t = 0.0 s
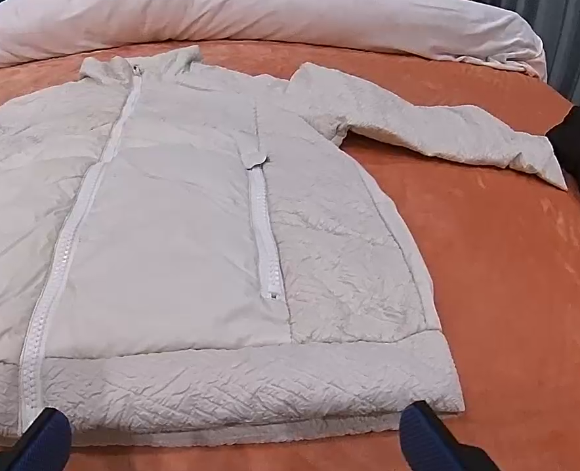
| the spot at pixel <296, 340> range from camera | 18.3 cm |
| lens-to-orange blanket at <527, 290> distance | 28.3 cm |
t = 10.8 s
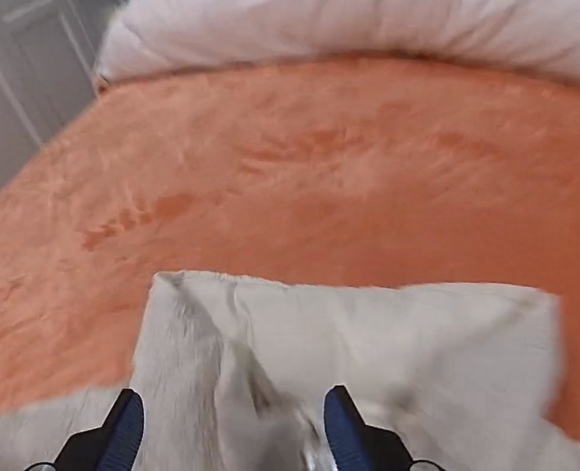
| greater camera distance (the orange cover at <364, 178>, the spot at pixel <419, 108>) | The spot at pixel <419, 108> |
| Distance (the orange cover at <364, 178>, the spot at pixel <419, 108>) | 15.3 cm |
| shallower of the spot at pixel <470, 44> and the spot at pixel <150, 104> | The spot at pixel <470, 44> |
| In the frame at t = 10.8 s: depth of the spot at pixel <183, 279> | 22.1 cm |
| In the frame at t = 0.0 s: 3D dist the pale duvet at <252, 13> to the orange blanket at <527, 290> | 87.1 cm |
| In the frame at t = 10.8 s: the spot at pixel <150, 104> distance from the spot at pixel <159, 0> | 22.3 cm |
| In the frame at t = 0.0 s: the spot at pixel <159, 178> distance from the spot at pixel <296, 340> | 15.8 cm |
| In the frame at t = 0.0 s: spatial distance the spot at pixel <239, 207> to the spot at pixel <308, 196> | 5.2 cm |
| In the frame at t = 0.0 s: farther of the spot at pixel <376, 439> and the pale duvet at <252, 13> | The pale duvet at <252, 13> |
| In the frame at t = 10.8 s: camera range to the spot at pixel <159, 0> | 64.4 cm |
